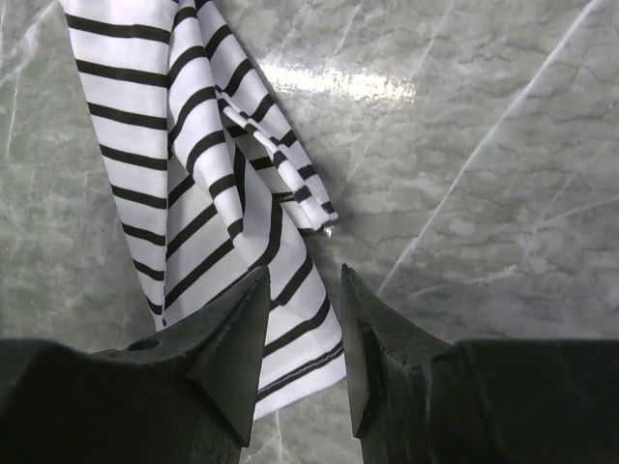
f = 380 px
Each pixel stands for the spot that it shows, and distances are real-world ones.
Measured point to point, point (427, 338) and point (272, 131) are 5 inches apart.
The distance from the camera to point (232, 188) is 6 inches.
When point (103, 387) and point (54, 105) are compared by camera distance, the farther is point (54, 105).
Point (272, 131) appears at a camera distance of 7 inches.
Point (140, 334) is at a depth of 10 inches.
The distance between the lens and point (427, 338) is 3 inches.
